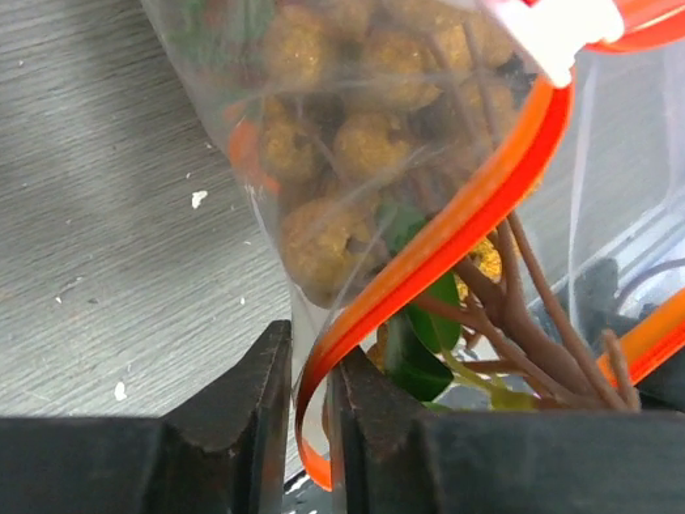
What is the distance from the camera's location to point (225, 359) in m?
0.287

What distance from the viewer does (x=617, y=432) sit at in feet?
0.114

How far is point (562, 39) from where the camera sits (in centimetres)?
6.4

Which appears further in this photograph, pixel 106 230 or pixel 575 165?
pixel 575 165

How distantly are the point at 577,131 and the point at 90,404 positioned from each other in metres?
0.430

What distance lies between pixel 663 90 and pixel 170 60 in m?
0.509

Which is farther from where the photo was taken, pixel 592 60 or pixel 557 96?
pixel 592 60

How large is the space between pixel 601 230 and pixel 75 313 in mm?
472

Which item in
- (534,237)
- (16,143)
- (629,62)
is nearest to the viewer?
(16,143)

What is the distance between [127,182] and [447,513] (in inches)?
9.49

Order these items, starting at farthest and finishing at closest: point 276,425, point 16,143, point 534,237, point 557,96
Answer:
point 534,237 > point 16,143 > point 276,425 > point 557,96

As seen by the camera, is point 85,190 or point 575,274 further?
point 575,274

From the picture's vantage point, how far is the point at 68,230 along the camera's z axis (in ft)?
0.748

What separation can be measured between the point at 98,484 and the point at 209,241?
24.7 cm

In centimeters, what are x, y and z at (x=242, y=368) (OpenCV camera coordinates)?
(-2.1, 2.3, 10.4)

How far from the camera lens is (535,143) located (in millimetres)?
80

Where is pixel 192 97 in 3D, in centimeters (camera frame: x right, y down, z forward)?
(-7.2, -7.6, 24.3)

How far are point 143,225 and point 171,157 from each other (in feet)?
0.120

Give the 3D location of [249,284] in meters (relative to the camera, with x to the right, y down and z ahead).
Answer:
(-0.053, 0.016, 0.288)

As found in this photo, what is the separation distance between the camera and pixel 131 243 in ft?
0.806

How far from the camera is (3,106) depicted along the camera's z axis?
0.206 metres

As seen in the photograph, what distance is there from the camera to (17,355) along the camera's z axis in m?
0.223

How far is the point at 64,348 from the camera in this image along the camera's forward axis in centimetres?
23.4
